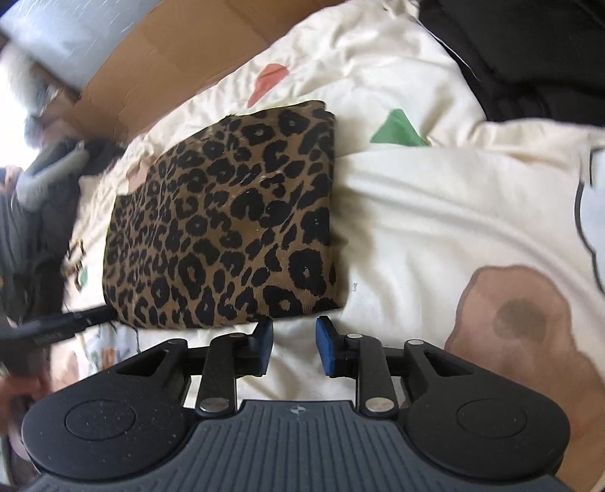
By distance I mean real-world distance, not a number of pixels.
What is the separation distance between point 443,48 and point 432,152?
5.52 inches

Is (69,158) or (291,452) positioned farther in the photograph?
(69,158)

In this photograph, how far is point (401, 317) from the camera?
0.138 meters

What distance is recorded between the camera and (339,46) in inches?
9.94

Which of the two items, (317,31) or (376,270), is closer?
(376,270)

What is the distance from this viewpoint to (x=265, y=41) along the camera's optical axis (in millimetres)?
372

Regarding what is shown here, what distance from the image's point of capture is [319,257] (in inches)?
6.47

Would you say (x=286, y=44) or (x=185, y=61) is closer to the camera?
(x=286, y=44)

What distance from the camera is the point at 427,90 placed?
0.175m

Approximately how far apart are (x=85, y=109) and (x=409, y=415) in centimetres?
92.1

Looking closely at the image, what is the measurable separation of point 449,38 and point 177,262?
0.317 metres

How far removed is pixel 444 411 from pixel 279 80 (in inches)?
14.27

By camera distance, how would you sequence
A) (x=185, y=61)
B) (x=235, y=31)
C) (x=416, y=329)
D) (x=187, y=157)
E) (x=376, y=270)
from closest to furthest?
(x=416, y=329) → (x=376, y=270) → (x=187, y=157) → (x=235, y=31) → (x=185, y=61)

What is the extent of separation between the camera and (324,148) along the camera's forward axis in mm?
195

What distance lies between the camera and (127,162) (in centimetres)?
45.2

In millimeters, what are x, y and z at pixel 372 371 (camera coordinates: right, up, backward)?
(20, -31, -72)

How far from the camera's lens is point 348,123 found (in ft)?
0.733

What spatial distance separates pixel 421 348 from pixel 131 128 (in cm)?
86.4

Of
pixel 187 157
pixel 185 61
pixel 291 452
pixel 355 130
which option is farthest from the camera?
pixel 185 61

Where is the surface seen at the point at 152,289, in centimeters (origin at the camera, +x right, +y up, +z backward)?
(-13.6, -2.9, -23.2)

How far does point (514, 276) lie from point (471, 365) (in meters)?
0.076

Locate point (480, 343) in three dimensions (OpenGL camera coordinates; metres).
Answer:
(0.086, -0.040, -0.110)

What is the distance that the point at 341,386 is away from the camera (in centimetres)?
14.1
